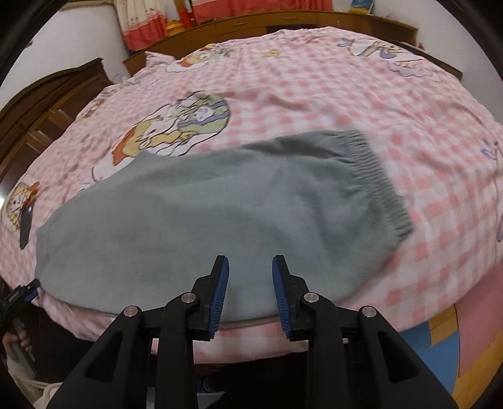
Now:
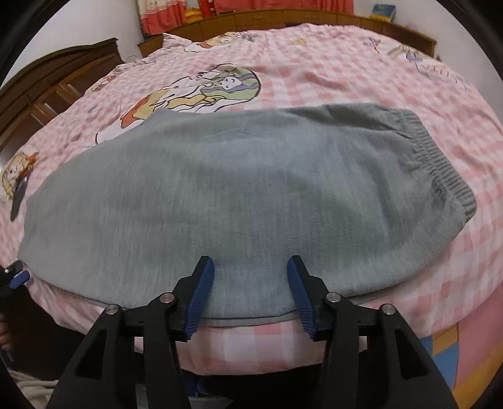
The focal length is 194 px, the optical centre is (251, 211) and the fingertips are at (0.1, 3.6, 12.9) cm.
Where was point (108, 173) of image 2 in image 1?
[108, 213]
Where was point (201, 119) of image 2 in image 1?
[175, 162]
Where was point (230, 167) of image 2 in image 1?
[197, 206]
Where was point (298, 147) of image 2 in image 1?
[252, 182]
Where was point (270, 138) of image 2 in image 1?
[229, 177]
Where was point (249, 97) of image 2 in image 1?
[219, 129]
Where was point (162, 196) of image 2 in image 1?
[150, 231]
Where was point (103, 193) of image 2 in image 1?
[105, 229]
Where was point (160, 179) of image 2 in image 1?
[148, 217]
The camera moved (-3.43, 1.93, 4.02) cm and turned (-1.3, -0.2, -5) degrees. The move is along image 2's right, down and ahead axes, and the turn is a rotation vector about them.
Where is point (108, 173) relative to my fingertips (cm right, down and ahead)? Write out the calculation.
Match in image 1: (108, 213)
Lens distortion: too large to triangulate
Estimated depth: about 15.0 cm
Right of the camera: about -14.1 cm
Down from the camera: about -3.7 cm
From the fingertips = (right, down, depth) - fingertips = (-14.1, -3.7, 15.0) - (0.1, 3.6, 12.9) = (-14.2, -7.3, 2.1) cm
Is that point where the fingertips would close? no
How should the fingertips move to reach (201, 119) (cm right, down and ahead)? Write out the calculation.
Match in image 1: (175, 162)
Lens distortion: too large to triangulate
Estimated depth: about 16.6 cm
Right of the camera: about -4.8 cm
Down from the camera: about -8.8 cm
From the fingertips = (right, down, depth) - fingertips = (-4.8, -8.8, 16.6) - (0.1, 3.6, 12.9) = (-4.9, -12.4, 3.7) cm
Is that point where the fingertips would close? no
